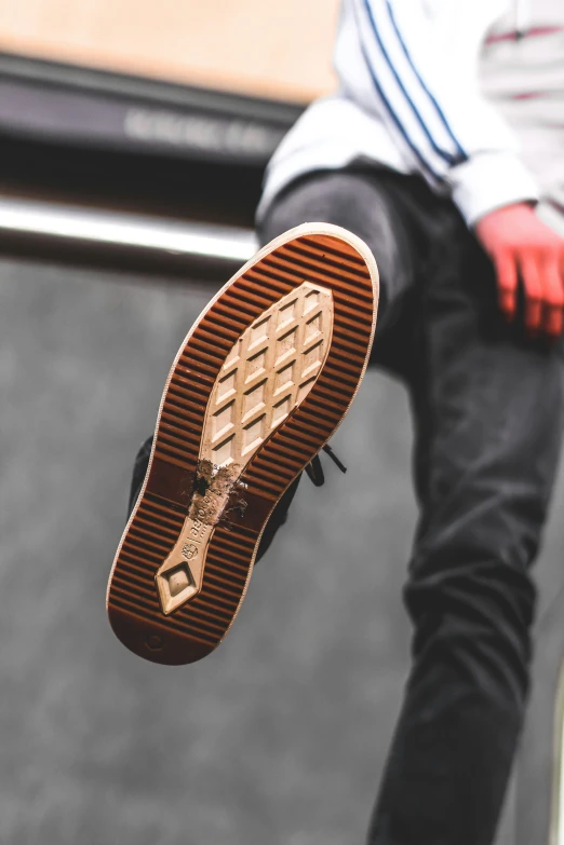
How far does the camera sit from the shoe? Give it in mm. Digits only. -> 868
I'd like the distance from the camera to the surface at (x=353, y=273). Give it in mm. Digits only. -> 861
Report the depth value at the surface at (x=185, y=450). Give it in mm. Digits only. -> 866
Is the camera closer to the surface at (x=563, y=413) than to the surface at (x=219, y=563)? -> No
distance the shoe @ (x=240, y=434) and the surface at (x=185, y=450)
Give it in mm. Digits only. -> 35
